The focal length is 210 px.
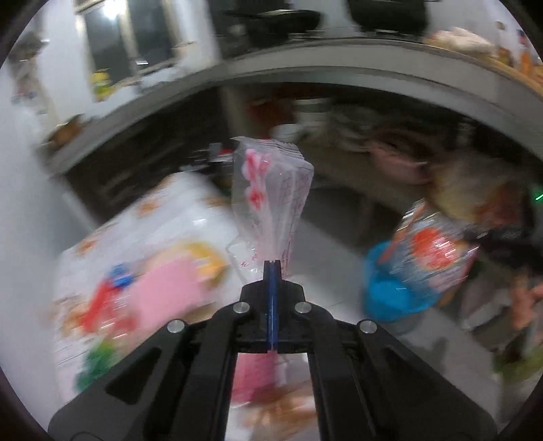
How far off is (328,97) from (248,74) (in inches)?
13.49

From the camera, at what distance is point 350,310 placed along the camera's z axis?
67.2 cm

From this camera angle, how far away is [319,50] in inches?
14.10

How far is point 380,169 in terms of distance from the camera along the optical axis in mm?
608

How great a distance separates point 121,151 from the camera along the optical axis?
1.11 m

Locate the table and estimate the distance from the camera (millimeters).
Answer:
(176, 210), 490 millimeters

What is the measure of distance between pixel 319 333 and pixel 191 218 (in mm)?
439

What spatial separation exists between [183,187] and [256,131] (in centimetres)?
56.1

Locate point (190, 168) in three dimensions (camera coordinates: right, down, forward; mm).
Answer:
(-481, -282, 1140)

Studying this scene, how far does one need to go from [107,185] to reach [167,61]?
1.06 metres

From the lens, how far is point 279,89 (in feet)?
3.13

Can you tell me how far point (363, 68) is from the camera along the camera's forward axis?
31.7 centimetres

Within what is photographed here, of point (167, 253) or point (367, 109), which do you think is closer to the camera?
point (167, 253)

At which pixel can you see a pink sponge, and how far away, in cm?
(166, 295), 23.7 cm

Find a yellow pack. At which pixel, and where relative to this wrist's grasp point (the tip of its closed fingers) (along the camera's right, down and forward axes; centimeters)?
(204, 258), offset (-10.8, 3.2, 18.3)

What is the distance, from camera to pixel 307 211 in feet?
3.55

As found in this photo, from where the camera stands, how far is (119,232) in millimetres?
483

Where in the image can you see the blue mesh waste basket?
[390,295]

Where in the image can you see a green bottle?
(98,363)

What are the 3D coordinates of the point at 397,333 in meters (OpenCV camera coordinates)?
(0.445, 0.417, 0.558)

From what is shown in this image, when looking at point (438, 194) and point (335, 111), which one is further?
point (335, 111)

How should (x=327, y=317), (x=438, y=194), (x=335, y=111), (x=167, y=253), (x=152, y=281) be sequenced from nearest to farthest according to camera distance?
1. (x=327, y=317)
2. (x=152, y=281)
3. (x=167, y=253)
4. (x=438, y=194)
5. (x=335, y=111)
